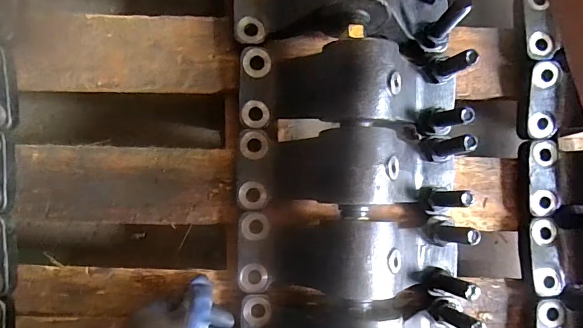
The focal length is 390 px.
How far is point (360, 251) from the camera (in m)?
0.337
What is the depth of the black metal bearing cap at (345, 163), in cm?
37.5
